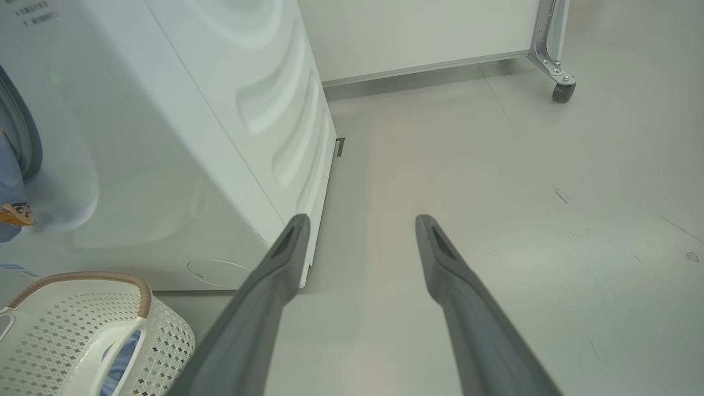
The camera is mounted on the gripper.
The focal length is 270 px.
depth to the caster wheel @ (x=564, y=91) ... 0.698 m
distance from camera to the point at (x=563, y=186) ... 0.533 m
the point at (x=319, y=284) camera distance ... 0.510 m
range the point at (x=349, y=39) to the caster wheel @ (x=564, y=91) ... 0.627 m
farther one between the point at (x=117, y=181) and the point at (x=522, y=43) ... The point at (x=522, y=43)
